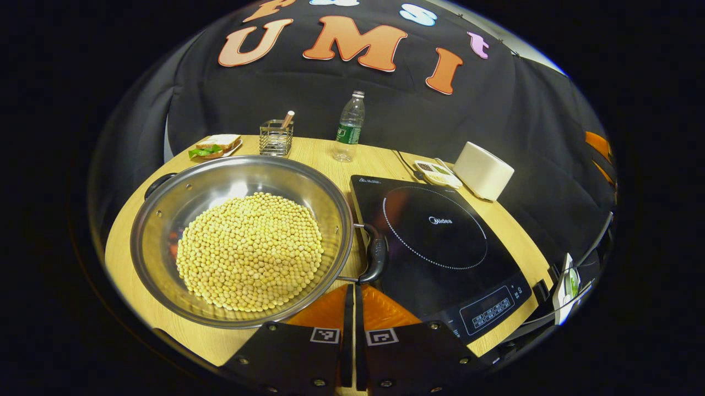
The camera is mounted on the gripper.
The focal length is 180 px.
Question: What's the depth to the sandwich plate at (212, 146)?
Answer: 0.345 metres

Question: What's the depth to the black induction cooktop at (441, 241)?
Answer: 0.217 metres

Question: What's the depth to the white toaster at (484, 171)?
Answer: 0.456 metres

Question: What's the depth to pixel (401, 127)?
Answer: 0.700 metres

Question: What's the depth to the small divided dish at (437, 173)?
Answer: 0.549 metres

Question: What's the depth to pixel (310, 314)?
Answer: 0.085 metres

